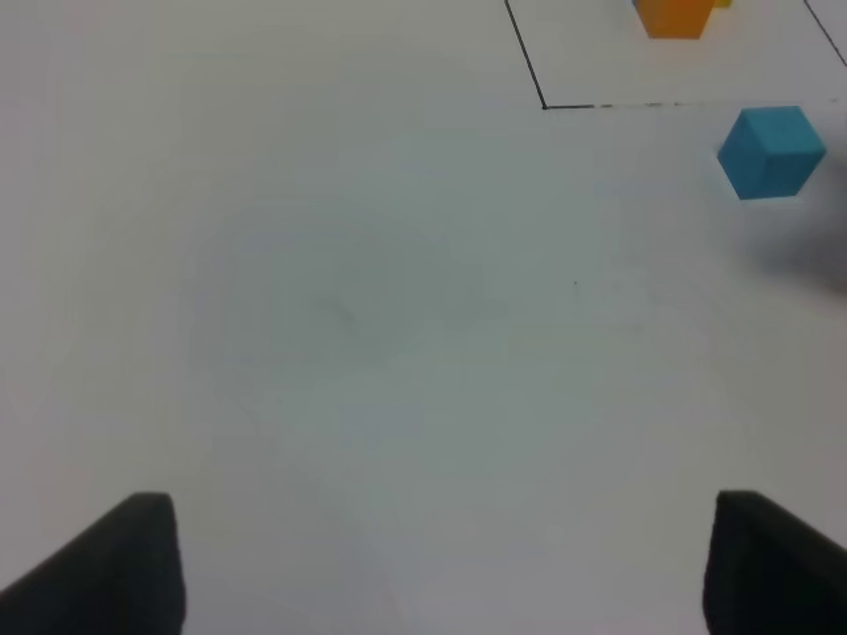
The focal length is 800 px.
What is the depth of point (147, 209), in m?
0.440
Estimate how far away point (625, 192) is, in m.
0.489
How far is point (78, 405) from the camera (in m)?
0.371
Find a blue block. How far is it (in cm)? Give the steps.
Pixel: (773, 154)
Endpoints: (768, 107), (774, 197)
Span in pixels = sqrt((774 - 768)^2 + (197 - 107)^2) = 90 px
Actual span: about 5.4 cm
Depth = focal length * actual span / span in pixels = 800 * 5.4 / 90 = 48.0 cm
